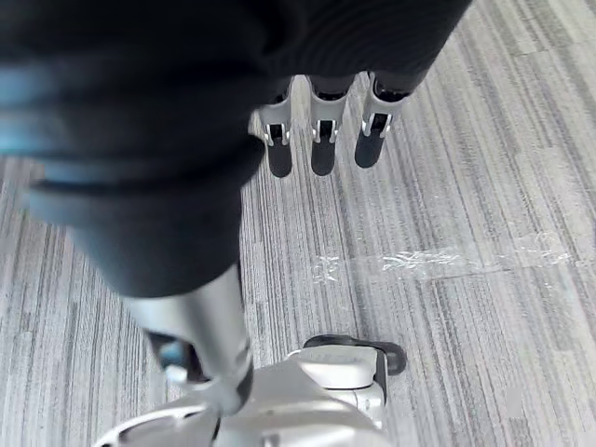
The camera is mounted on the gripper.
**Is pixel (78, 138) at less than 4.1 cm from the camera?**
no

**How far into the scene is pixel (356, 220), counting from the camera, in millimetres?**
It's 604 mm away.

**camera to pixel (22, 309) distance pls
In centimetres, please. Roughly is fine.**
Pixel (22, 309) sits about 81 cm away.

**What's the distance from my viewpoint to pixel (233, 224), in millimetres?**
Depth: 74 mm.

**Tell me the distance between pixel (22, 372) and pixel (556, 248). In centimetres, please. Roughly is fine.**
Just about 126 cm.

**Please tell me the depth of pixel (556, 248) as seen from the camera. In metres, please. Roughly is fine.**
I'd estimate 0.50 m.

